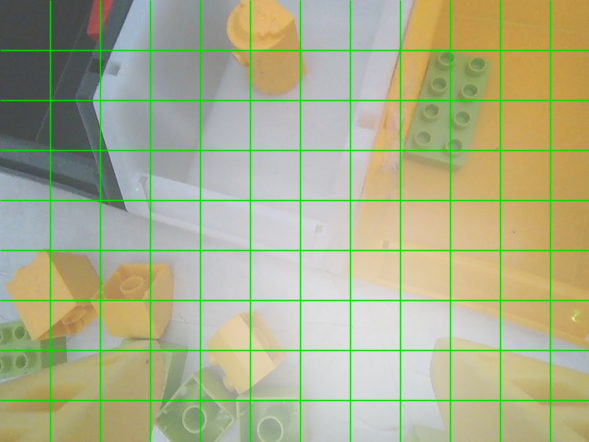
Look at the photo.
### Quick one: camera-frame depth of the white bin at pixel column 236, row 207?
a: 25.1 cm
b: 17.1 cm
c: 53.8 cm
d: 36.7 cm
b

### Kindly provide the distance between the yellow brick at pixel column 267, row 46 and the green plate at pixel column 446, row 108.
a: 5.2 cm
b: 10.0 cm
b

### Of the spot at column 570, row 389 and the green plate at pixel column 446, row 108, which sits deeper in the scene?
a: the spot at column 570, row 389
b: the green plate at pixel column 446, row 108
b

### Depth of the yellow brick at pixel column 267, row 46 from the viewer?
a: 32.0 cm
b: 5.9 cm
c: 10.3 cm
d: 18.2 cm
d

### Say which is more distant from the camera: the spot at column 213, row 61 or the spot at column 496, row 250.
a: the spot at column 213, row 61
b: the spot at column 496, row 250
a

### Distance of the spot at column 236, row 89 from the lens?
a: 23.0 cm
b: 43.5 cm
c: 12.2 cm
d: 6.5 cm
a

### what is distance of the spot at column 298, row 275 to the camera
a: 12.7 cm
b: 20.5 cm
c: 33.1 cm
b

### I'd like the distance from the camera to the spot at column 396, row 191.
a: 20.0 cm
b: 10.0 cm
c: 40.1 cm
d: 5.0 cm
a

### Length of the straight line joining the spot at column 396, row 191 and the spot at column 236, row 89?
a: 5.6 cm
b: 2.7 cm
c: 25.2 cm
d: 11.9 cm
d

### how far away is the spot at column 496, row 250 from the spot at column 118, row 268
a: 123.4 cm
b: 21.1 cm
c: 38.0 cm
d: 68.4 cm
b

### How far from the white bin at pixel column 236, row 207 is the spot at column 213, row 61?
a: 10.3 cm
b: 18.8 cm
a

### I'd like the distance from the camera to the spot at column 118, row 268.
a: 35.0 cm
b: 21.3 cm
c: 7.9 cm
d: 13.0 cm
b

